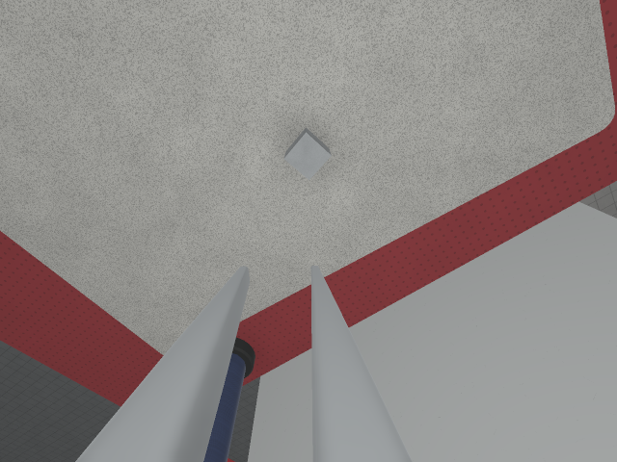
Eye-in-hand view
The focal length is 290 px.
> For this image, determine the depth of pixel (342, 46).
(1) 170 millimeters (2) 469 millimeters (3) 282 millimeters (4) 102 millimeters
3
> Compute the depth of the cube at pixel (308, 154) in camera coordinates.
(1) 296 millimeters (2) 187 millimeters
1
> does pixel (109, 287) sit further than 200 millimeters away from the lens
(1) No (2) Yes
2
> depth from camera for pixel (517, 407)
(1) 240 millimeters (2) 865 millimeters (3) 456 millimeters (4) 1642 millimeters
3
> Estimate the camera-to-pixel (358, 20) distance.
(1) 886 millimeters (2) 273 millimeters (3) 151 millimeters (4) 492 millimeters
2
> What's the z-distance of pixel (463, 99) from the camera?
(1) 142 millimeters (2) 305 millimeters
2
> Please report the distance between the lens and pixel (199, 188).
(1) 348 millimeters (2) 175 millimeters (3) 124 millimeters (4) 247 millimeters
1
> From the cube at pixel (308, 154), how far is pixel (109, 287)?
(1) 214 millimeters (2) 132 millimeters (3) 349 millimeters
3
